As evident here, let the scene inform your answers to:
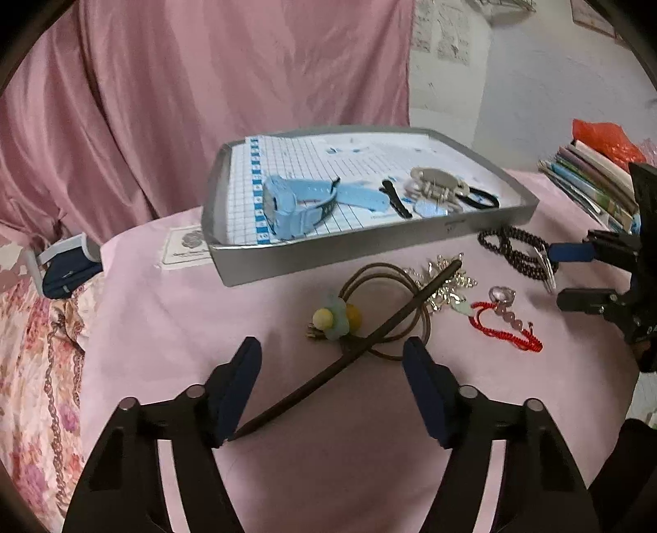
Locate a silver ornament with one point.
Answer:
(448,287)

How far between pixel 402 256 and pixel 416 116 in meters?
0.919

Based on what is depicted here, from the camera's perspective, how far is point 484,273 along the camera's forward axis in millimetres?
180

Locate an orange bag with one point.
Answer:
(604, 140)

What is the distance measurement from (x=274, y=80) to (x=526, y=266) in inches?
27.86

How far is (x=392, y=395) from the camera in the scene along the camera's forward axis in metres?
0.119

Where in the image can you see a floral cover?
(37, 328)

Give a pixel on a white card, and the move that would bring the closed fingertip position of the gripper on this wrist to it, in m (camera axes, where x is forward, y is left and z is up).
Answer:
[185, 246], offset (0.063, 0.126, 0.061)

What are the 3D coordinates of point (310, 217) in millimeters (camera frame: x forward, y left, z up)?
(185, 14, 44)

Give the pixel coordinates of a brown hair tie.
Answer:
(382, 275)

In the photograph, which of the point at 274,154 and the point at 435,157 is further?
the point at 435,157

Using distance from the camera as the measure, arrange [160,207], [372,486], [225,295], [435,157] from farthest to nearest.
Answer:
[160,207], [435,157], [225,295], [372,486]

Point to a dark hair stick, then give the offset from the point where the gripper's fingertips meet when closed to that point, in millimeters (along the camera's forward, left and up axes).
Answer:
[387, 329], offset (3, -32, 5)

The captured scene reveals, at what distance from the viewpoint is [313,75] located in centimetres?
53.3

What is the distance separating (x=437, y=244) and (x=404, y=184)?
0.102m

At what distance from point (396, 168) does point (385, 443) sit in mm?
296

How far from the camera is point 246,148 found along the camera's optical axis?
0.930ft

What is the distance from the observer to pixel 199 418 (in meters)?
0.062

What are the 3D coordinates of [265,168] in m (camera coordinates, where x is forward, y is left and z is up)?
(0.264, 0.074, 0.124)

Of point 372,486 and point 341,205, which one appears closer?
point 372,486

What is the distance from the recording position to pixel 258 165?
26.5 centimetres

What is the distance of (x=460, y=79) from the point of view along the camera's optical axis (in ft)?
2.307

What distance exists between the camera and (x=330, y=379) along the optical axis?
123 mm
